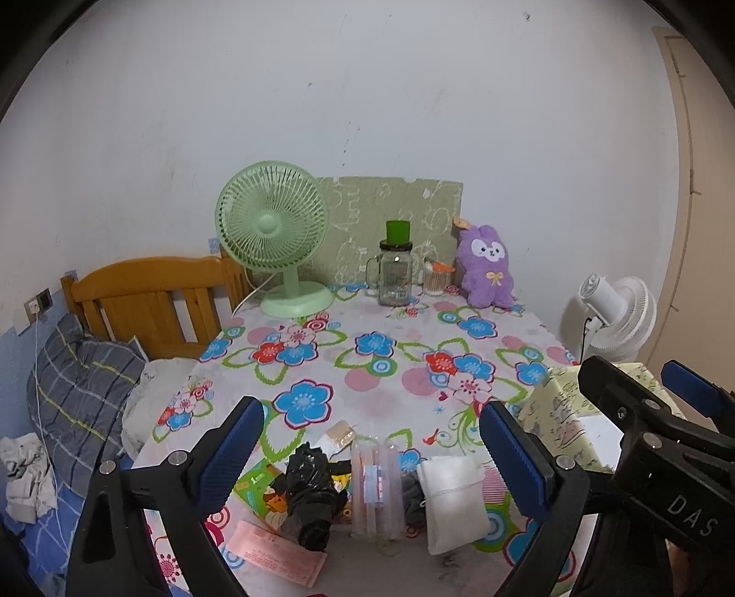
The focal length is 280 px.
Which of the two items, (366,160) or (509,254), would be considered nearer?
(366,160)

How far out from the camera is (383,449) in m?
0.250

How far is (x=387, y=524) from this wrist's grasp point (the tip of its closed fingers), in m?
0.143

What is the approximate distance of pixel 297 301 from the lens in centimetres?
61.2

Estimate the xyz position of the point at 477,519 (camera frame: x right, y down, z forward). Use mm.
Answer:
(96, 176, 193)

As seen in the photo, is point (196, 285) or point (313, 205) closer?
point (313, 205)

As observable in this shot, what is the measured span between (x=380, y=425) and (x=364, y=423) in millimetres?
20

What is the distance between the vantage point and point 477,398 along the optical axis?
1.223 ft

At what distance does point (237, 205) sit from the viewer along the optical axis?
1.414 feet

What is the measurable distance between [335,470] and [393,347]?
26.9 cm

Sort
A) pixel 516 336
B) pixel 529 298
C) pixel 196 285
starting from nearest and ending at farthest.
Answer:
pixel 516 336 < pixel 196 285 < pixel 529 298

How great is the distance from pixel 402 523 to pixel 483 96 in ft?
2.796

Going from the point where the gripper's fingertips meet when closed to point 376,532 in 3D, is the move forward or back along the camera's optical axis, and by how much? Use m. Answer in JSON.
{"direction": "forward", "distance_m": 0.050}

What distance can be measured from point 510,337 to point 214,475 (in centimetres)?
55.1

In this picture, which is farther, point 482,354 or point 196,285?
point 196,285

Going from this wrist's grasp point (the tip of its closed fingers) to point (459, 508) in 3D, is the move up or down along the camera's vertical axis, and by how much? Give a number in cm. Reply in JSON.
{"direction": "down", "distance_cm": 12.5}

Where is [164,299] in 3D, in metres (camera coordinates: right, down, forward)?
(-0.640, -0.068, 0.709)

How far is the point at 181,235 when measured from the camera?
0.649 m

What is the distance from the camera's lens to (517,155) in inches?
23.16

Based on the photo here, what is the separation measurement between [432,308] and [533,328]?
23.5 centimetres

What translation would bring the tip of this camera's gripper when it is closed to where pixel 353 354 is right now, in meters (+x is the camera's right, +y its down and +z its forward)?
(-0.029, 0.021, 0.342)

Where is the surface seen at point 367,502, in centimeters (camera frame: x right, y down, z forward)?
(-0.2, 15.3, 20.3)

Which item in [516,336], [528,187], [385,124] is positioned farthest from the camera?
[528,187]

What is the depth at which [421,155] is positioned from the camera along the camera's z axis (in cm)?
59.9

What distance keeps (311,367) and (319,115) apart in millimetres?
577

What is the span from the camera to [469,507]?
198 millimetres

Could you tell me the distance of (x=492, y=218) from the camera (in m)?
0.675
